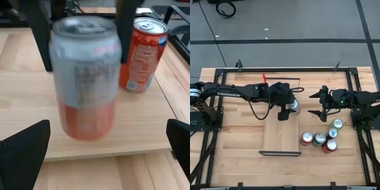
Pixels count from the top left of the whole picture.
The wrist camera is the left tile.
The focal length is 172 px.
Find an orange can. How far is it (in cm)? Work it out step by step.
Location: (143, 53)
Endpoints: (134, 91), (154, 18)
Size in the image = √((154 - 134)² + (91 - 18)²) = 76 px
Physical size ≈ 12.6 cm
Distance = focal length × physical size / size in the image = 172 × 12.6 / 76 = 28.5 cm
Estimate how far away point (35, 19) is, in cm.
15.0
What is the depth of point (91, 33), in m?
0.15
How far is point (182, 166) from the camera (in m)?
0.09
